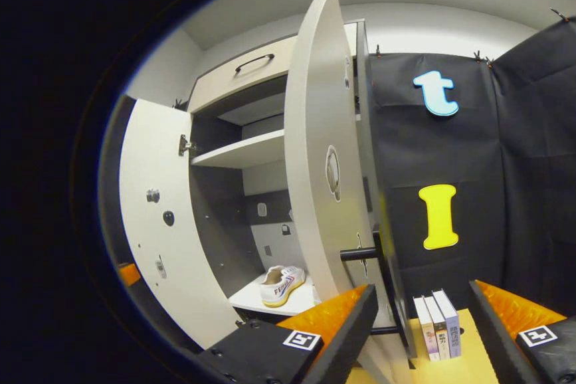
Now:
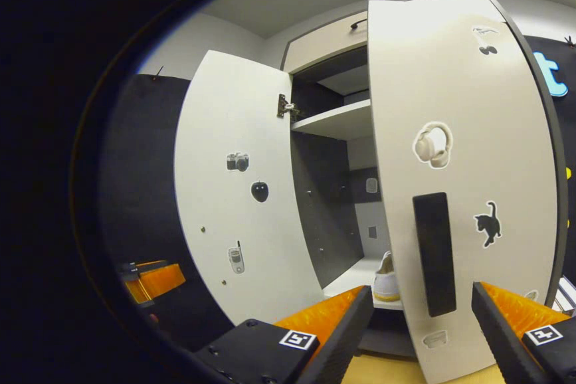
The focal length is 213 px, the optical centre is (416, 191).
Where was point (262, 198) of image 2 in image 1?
[171, 224]
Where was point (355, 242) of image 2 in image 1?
[253, 259]
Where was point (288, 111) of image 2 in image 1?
[187, 149]
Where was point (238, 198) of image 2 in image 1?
[156, 223]
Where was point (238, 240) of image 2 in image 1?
[159, 254]
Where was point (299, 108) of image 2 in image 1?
[198, 145]
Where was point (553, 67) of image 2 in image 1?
[448, 85]
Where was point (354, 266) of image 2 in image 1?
[256, 280]
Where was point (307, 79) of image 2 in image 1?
[206, 116]
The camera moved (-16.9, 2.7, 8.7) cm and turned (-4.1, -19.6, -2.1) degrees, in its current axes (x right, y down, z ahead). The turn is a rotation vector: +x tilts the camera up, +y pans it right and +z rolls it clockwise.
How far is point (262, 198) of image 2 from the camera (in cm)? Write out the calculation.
Same point in image 1: (171, 224)
Lens distortion: too large to triangulate
Depth by eye ≈ 30.9 cm
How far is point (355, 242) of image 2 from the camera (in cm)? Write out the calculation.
Same point in image 1: (253, 259)
Lens distortion: too large to triangulate
Depth by eye ≈ 65.7 cm
